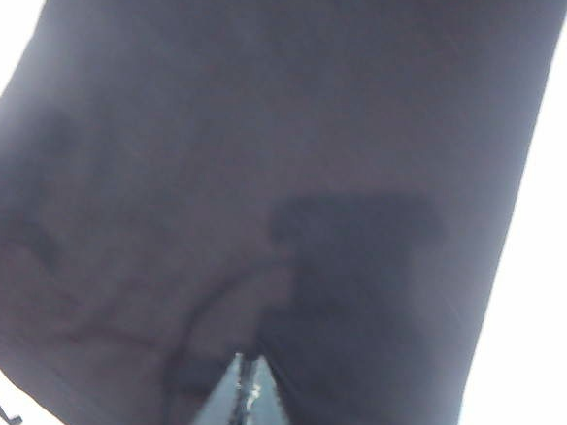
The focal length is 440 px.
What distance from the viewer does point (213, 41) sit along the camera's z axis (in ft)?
1.027

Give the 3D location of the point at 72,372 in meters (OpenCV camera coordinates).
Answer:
(-0.135, 0.102, 0.289)

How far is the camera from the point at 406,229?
0.692ft

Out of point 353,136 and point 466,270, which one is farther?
point 353,136

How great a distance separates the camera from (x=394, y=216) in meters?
0.215

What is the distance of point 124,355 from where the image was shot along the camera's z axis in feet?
0.892

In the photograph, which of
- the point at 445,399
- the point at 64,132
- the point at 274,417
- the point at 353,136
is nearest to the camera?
the point at 274,417

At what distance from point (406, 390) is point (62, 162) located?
304 millimetres

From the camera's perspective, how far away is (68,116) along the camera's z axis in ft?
1.213

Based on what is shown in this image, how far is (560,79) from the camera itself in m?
0.197

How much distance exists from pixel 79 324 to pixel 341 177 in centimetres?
19.9

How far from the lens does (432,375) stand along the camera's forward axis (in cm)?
19.1

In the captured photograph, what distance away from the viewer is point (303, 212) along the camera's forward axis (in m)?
0.240

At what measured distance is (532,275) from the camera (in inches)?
7.14

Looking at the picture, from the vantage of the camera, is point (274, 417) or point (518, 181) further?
point (518, 181)

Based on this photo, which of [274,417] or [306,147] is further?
[306,147]

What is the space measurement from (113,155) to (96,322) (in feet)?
0.393

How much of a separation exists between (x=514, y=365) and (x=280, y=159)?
15.5 centimetres

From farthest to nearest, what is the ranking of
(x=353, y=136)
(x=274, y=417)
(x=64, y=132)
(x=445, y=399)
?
(x=64, y=132), (x=353, y=136), (x=445, y=399), (x=274, y=417)

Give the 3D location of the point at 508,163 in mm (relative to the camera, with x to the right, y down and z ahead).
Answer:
(102, -22, 198)

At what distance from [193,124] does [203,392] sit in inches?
6.59

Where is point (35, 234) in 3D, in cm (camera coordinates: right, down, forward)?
(-19.0, 1.7, 34.5)

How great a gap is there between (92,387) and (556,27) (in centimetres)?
32.2
